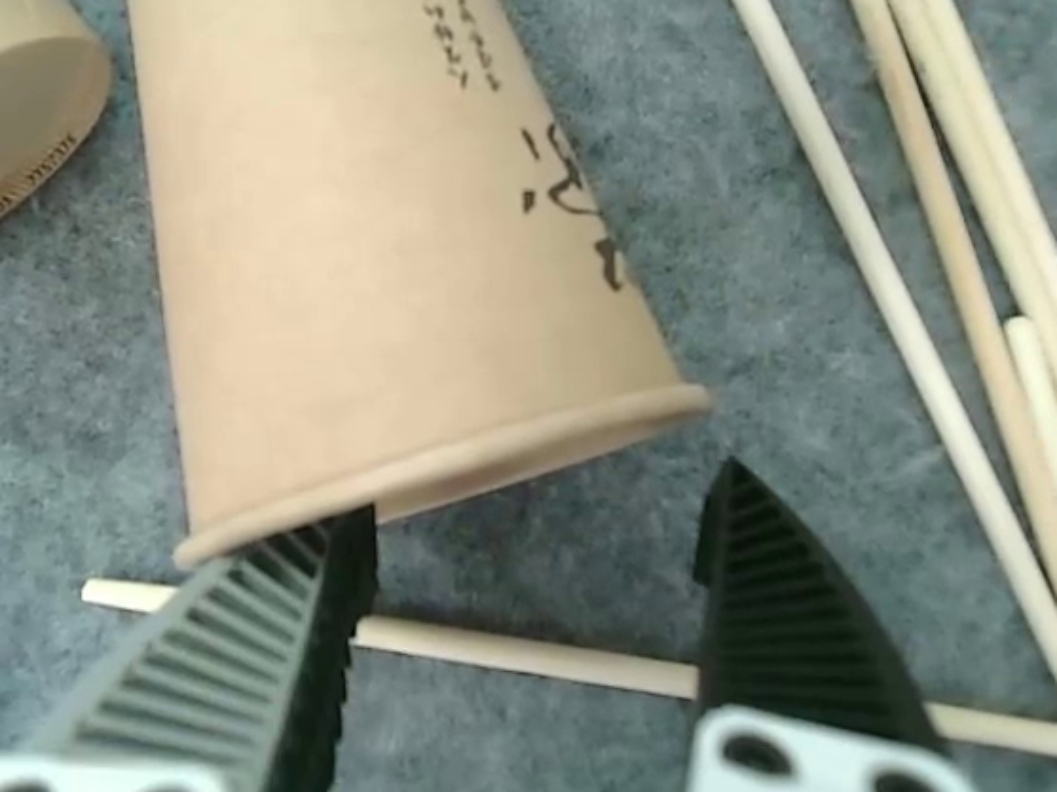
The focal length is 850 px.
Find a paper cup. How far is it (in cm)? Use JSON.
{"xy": [412, 325], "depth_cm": 9.5}
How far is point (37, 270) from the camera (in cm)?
16.5
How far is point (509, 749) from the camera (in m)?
0.162
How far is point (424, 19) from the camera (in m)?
0.108
